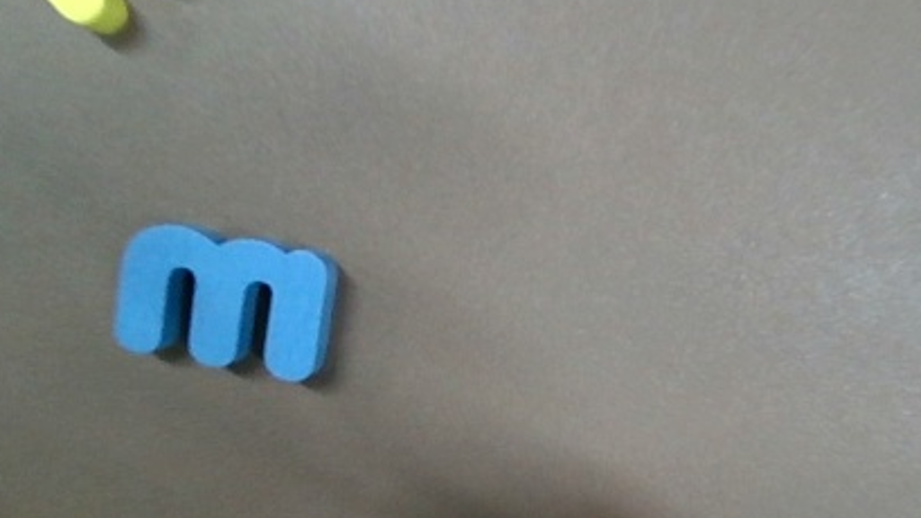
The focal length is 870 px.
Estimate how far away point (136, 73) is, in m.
0.158
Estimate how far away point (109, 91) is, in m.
0.158
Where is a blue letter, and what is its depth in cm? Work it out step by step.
Pixel: (230, 269)
Opposite edges: (120, 281), (330, 321)
Size in the image = sqrt((330 - 120)**2 + (321 - 281)**2) = 214 px
Real size ~ 3.8 cm
Distance from the camera = focal length * real size / size in the image = 870 * 3.8 / 214 = 15.4 cm
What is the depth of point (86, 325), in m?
0.164
